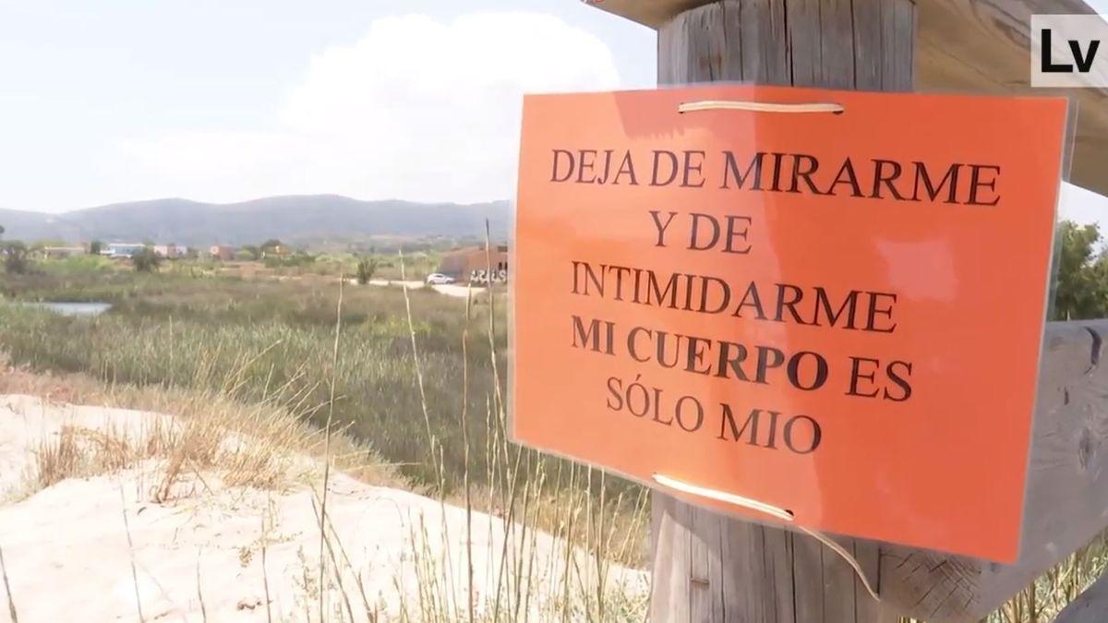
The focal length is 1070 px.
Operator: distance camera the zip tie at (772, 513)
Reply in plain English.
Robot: Its depth is about 54.8 cm.
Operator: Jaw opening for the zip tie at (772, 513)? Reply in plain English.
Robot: Just about 0.5 cm.
